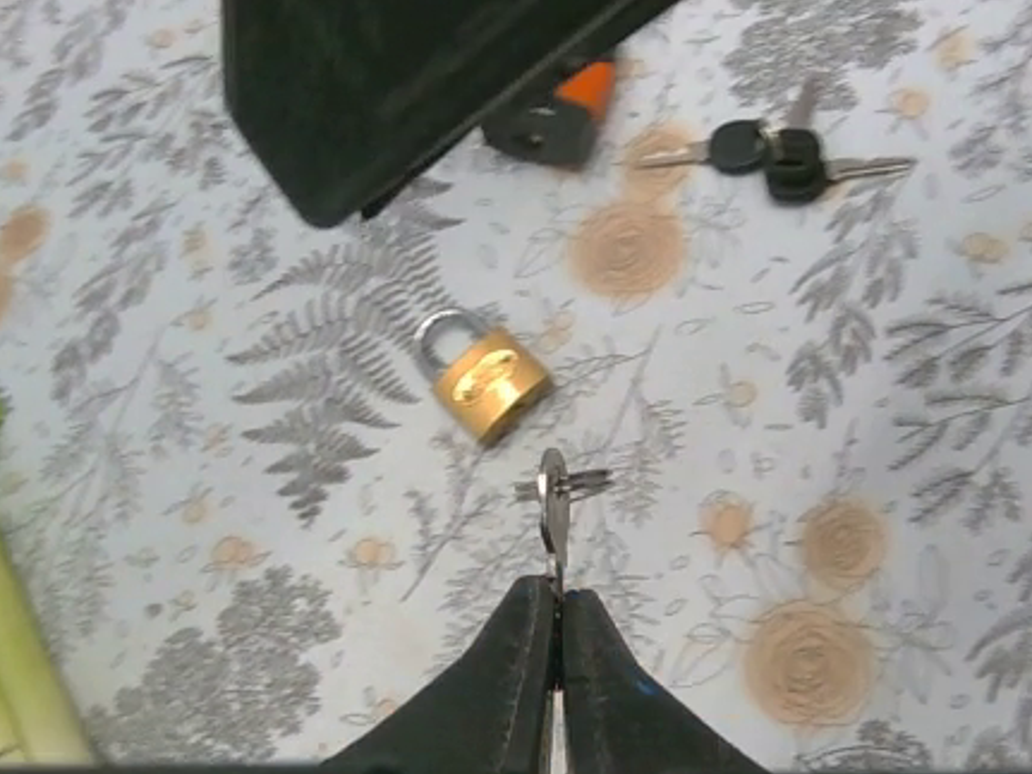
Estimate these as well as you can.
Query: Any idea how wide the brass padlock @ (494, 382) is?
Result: 1.4 in
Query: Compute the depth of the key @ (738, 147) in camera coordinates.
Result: 14.3 in
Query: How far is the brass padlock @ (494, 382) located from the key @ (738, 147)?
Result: 5.2 in
